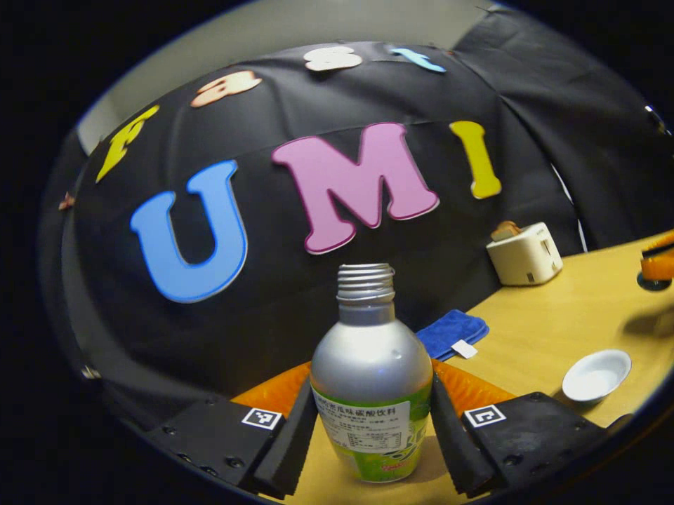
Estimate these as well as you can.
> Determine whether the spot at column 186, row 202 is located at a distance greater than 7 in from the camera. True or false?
true
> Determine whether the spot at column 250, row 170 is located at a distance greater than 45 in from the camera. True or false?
false
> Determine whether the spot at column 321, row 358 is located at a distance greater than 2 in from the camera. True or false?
true
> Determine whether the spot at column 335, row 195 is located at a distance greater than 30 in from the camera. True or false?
false
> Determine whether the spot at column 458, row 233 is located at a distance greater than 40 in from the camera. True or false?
false
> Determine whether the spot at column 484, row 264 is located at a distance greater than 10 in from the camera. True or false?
true
